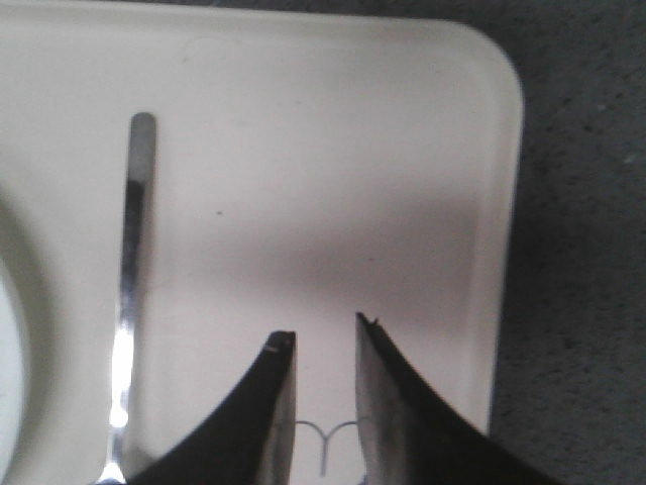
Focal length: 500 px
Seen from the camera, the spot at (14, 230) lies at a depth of 197 mm.
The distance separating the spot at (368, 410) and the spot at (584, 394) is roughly 151 mm.
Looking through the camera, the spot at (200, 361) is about 202 mm away.
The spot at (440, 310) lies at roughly 204 mm from the camera.
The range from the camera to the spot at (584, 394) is 209 mm.
